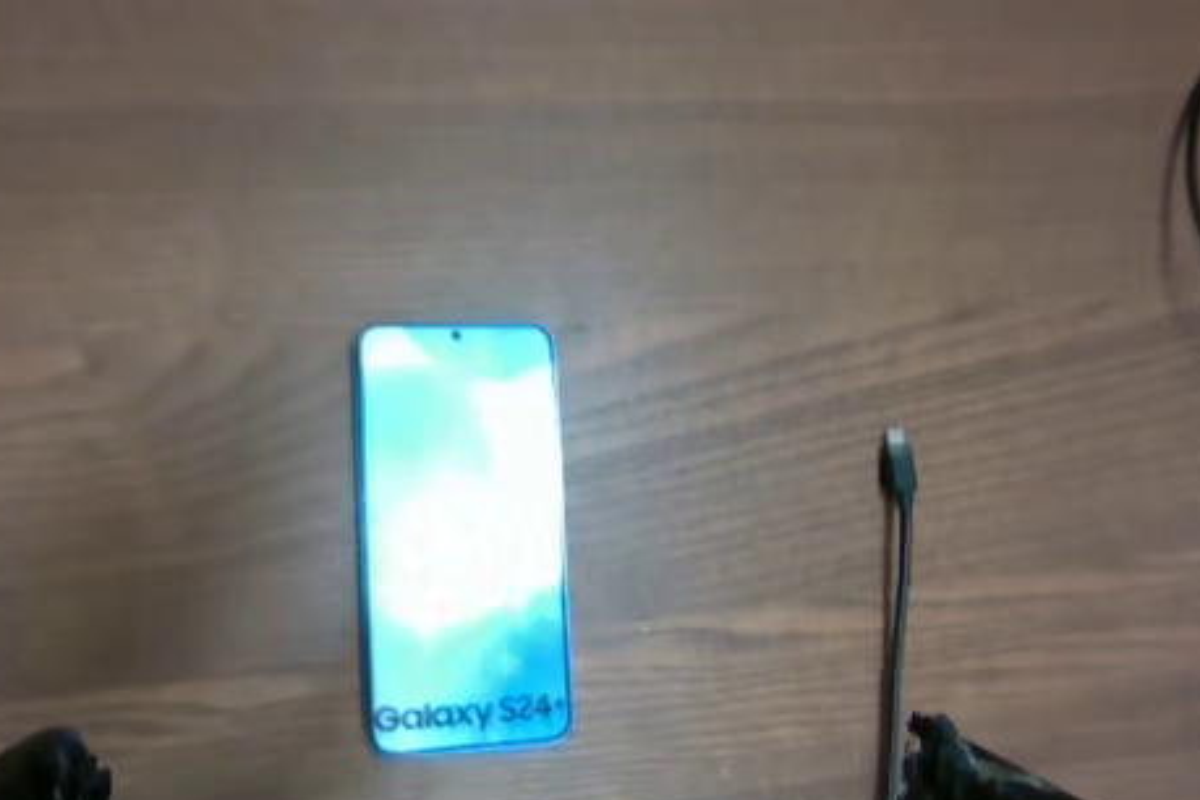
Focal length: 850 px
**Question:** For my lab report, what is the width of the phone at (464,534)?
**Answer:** About 77 mm.

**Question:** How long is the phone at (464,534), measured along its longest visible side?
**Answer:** About 158 mm.

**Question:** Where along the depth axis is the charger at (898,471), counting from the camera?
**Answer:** About 354 mm.

